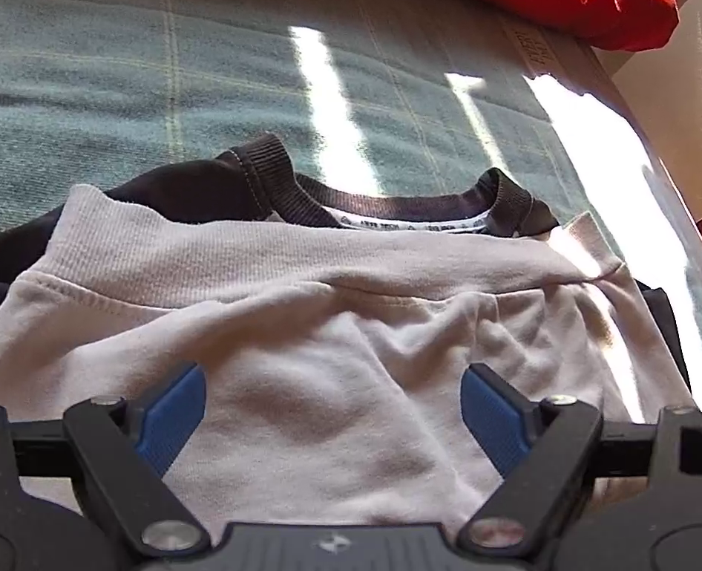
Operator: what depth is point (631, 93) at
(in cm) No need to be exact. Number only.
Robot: 156
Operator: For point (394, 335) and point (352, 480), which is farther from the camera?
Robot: point (394, 335)
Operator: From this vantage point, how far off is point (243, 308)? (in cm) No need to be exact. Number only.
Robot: 19
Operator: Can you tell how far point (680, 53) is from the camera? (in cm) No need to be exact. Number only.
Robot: 138
